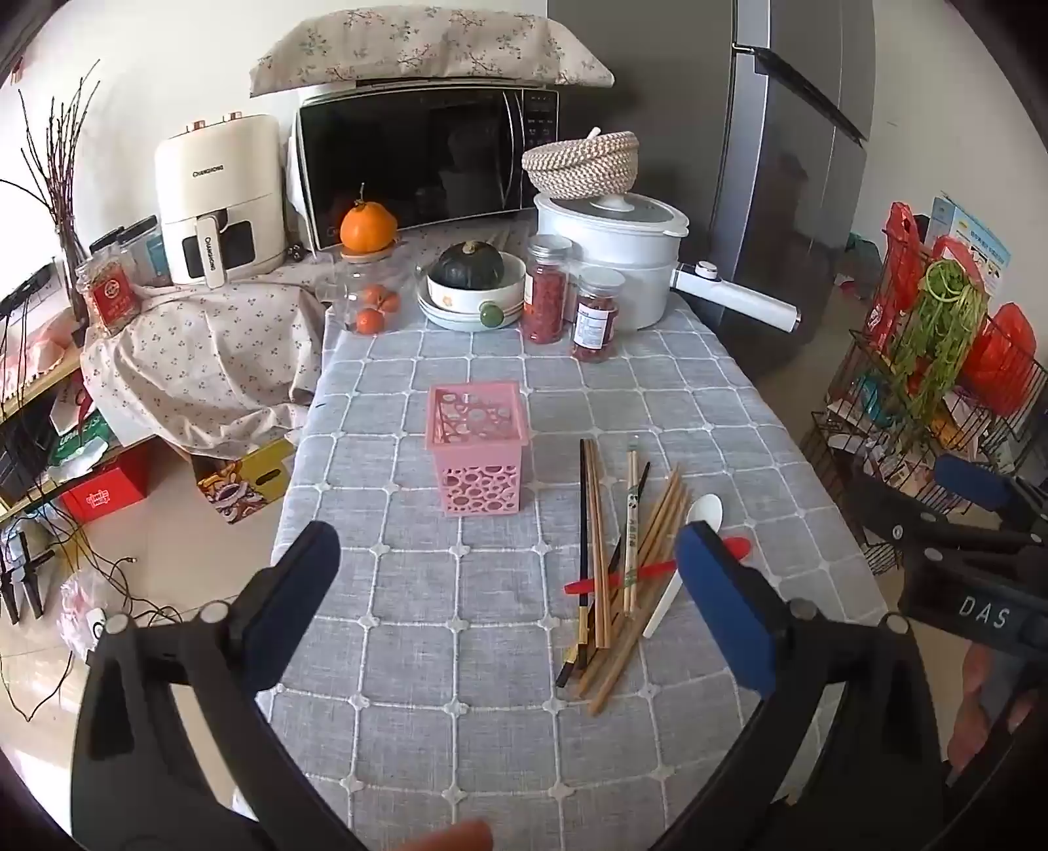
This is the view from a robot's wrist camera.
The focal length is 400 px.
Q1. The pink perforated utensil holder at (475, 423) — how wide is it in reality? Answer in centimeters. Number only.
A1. 7.1

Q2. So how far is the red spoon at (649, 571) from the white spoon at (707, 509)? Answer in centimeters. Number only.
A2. 9.5

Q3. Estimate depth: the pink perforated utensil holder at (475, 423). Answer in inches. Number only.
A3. 14.5

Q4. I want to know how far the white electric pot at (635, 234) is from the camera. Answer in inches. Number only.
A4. 18.0

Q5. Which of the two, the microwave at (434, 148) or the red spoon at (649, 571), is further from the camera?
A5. microwave

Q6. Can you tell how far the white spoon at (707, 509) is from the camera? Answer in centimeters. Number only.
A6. 34.3

